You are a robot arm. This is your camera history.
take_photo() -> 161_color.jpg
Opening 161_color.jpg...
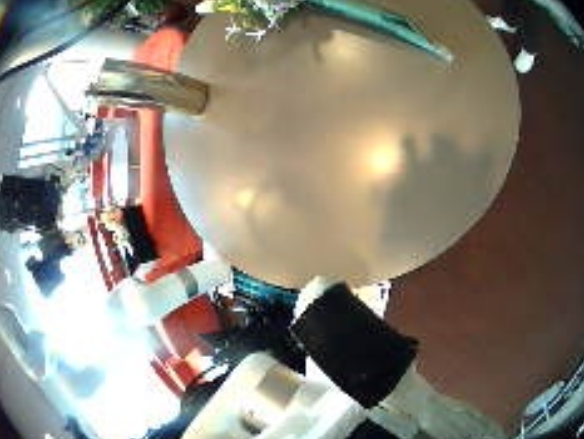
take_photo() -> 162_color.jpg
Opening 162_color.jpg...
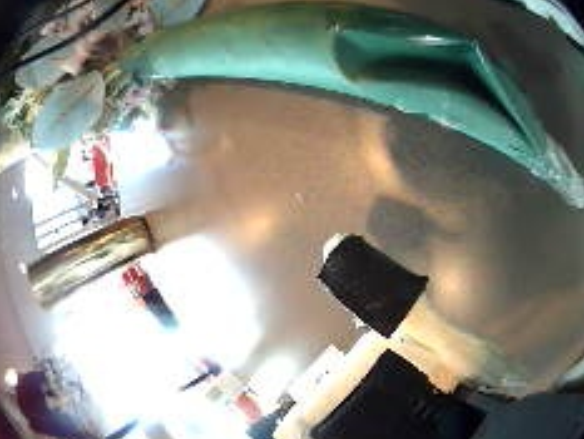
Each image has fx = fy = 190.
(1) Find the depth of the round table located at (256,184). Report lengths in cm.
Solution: I'd estimate 13.1 cm.
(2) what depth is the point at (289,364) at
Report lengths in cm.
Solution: 19.6 cm, roughly.
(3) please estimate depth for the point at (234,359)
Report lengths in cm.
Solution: It's roughly 31.2 cm from the lens.
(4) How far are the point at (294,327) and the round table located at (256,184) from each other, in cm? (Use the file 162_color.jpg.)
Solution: Close to 13.1 cm.
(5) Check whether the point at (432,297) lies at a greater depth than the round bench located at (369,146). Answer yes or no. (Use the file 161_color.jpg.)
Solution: Yes.
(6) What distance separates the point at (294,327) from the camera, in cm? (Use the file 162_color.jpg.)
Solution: It's 16.1 cm away.
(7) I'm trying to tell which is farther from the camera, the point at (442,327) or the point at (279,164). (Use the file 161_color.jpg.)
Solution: That would be the point at (442,327).
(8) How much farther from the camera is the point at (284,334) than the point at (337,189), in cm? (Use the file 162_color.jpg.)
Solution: The point at (284,334) is farther by 7.6 cm.
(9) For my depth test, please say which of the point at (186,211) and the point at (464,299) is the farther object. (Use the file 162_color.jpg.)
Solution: The more distant is the point at (186,211).
